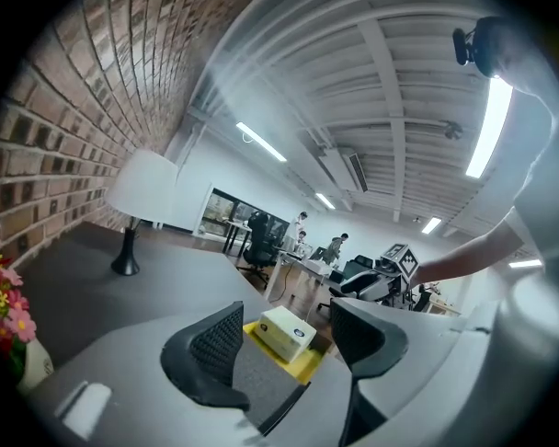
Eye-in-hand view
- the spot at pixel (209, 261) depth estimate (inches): 26.4
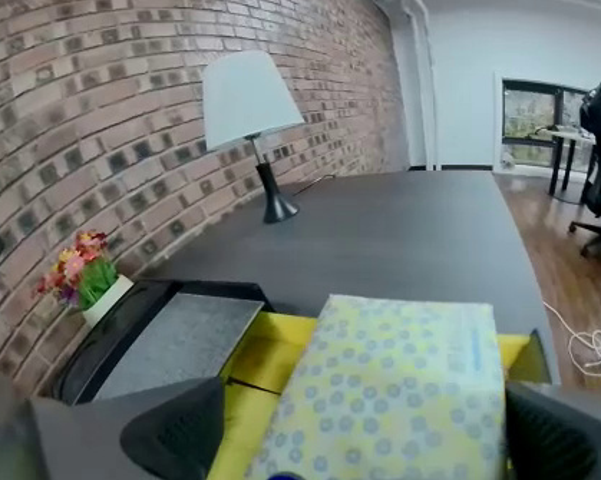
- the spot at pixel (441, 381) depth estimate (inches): 2.1
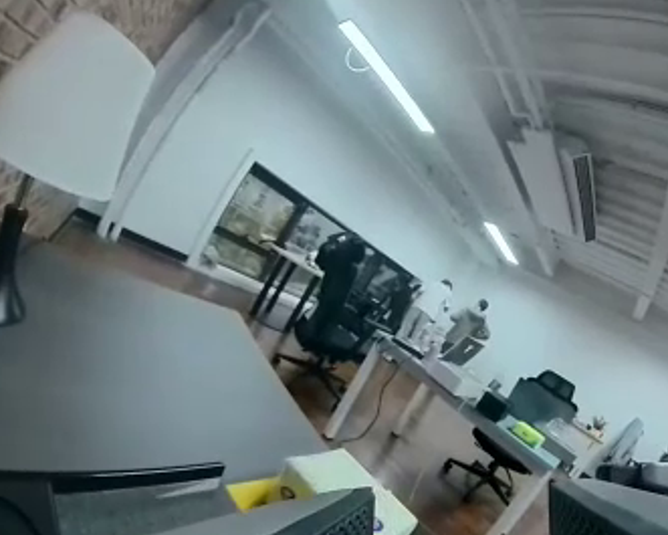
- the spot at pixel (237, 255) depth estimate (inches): 151.7
